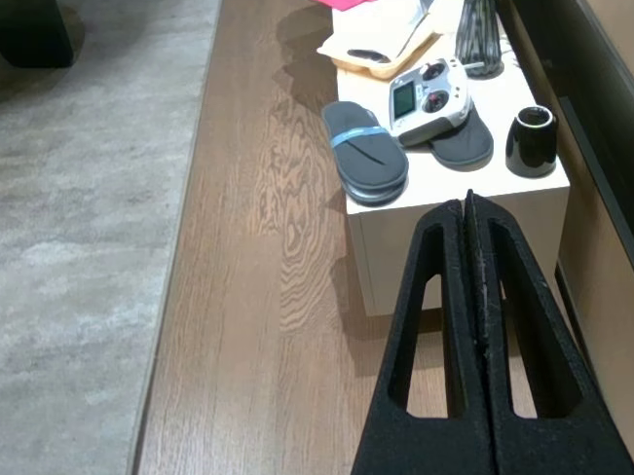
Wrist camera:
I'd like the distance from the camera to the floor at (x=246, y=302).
149 cm
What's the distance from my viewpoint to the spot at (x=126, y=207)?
177 cm
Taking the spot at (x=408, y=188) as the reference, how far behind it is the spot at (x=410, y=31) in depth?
26 cm
